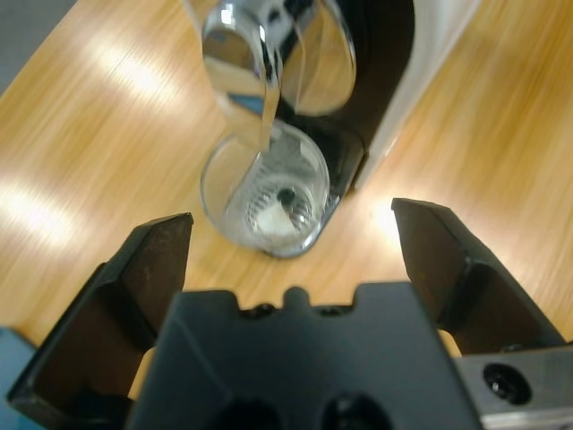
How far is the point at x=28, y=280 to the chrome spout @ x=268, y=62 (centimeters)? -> 33.3
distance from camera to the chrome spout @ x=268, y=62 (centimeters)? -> 7.8
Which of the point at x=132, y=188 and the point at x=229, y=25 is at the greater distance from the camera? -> point at x=132, y=188
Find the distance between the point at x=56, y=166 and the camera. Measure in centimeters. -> 27.9
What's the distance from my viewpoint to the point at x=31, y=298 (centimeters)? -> 25.8
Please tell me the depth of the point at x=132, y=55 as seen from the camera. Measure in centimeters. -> 29.4
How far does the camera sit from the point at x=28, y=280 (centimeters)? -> 26.2
